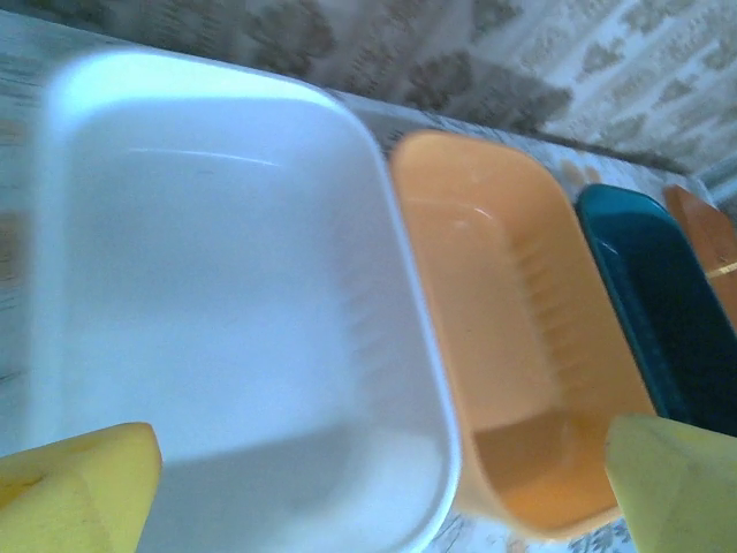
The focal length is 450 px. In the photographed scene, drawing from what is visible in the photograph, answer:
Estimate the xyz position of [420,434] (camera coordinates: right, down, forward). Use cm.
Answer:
(2.3, 7.3, 20.8)

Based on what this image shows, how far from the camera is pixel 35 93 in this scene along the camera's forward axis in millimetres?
246

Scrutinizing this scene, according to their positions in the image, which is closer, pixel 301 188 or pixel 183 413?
pixel 183 413

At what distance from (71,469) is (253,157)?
0.793 ft

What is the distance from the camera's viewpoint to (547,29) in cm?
37.5

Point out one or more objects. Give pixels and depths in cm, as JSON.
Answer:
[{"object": "white tray", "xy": [219, 300], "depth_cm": 24.5}, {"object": "dark teal tray", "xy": [651, 300], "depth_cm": 43.3}, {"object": "orange tray", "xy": [507, 311], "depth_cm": 35.0}]

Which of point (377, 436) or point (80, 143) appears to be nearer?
point (80, 143)

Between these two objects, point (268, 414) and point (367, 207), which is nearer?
point (268, 414)

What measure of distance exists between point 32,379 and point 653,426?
0.19 m

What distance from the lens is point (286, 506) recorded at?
220 millimetres

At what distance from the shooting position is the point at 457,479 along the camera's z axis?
20.1 centimetres

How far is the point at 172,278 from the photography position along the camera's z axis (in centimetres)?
23.8

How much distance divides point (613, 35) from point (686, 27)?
2.97 inches

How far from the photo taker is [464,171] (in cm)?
33.5

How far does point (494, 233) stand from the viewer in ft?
1.24

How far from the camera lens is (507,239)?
378 millimetres

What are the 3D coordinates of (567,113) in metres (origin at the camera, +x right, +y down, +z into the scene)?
(0.213, -0.179, 0.488)

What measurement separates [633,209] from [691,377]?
16.1 centimetres
